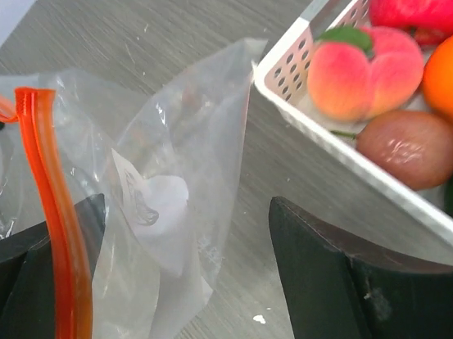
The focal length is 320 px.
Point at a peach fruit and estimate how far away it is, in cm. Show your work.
Position in the image: (355, 85)
Edges: (357, 45), (378, 113)
Apparent size = √((378 - 357)² + (113 - 45)²) = 71 px
True size ≈ 5.4 cm
Depth = focal length × true size / apparent size = 320 × 5.4 / 71 = 24.3 cm
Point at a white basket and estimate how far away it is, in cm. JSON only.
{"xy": [281, 74], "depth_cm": 26.4}
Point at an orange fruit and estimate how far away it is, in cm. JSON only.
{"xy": [439, 78], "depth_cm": 22.6}
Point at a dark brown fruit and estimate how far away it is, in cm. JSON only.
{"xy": [412, 143], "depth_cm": 22.2}
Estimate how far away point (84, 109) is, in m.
0.433
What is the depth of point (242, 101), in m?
0.344
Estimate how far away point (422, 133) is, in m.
0.221
